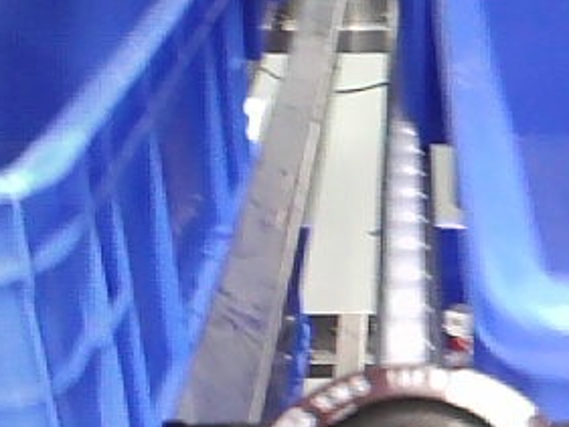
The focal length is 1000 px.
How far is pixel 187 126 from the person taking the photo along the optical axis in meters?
0.51

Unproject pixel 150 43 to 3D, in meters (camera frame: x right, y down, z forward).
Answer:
(-0.053, -0.069, 0.428)

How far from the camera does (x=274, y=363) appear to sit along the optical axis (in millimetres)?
491

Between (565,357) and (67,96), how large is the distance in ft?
1.80

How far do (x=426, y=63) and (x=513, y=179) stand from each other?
434 millimetres

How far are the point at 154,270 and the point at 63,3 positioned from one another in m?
0.30

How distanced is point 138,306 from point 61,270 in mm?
86

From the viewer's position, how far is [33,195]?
12.42 inches

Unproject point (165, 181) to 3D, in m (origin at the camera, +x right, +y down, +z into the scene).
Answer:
(-0.052, -0.014, 0.465)

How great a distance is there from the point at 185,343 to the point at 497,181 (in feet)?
0.78

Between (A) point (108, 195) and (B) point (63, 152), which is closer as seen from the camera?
(B) point (63, 152)

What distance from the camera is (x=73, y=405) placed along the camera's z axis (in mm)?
360

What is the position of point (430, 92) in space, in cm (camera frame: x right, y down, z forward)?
(10.4, -8.7, 72.4)

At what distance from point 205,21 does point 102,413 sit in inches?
9.63

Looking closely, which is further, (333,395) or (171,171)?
(171,171)

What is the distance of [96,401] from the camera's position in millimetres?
376

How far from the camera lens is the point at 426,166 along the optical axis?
72.7 cm

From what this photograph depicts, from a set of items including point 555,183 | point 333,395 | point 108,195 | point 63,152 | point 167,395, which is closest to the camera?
point 333,395

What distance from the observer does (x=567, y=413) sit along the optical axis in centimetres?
25.6

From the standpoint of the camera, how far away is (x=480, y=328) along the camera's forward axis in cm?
25.3

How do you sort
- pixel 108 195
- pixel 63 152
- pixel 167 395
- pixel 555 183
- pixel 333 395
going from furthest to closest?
pixel 555 183 > pixel 167 395 > pixel 108 195 > pixel 63 152 > pixel 333 395

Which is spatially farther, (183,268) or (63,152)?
(183,268)

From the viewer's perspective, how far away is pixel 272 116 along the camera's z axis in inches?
28.97
